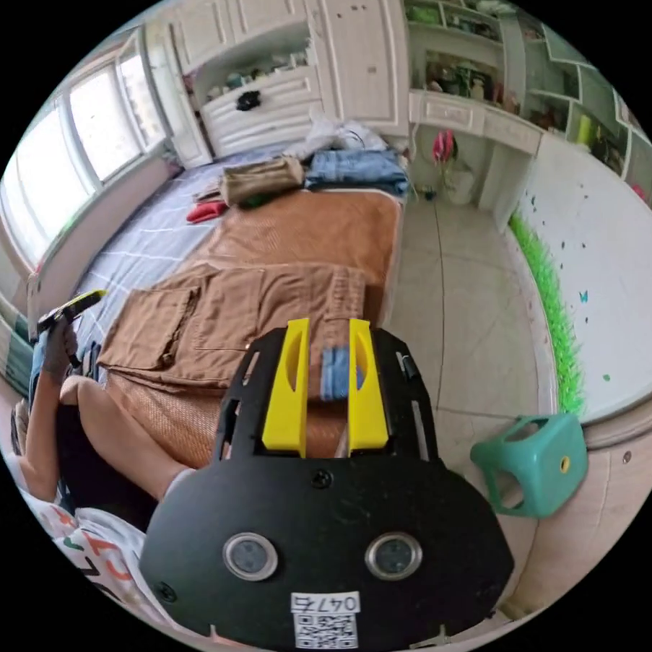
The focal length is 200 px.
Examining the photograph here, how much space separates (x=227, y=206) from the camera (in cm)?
86.1

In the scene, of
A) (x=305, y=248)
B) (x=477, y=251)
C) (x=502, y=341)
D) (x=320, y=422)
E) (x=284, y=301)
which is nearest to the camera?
(x=320, y=422)

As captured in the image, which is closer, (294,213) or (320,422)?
(320,422)

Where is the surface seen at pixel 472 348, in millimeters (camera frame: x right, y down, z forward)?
(819, 127, 951)

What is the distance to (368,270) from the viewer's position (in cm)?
50.7

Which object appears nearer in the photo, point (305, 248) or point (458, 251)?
point (305, 248)

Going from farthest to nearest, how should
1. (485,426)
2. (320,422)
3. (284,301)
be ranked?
(485,426), (284,301), (320,422)

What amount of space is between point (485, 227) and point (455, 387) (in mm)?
1599

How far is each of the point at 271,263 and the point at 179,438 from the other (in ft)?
1.711

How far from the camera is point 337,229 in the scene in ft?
2.036

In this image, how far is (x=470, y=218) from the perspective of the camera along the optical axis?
1502 mm

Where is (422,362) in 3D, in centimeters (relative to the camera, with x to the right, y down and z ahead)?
(50.1, 18.8, 96.9)

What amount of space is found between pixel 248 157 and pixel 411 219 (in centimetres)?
158.7

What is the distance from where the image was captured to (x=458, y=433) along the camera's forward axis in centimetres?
76.4

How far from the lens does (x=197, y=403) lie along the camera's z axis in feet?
1.206

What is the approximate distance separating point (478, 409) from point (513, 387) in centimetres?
28.3

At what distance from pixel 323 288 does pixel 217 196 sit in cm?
92.6

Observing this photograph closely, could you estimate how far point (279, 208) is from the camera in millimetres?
763

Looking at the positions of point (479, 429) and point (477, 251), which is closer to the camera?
point (479, 429)

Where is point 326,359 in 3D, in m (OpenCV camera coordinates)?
(0.000, 0.056, 0.335)

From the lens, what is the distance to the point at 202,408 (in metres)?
0.361

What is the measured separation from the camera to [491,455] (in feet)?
1.903

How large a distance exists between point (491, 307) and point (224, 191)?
1.654m
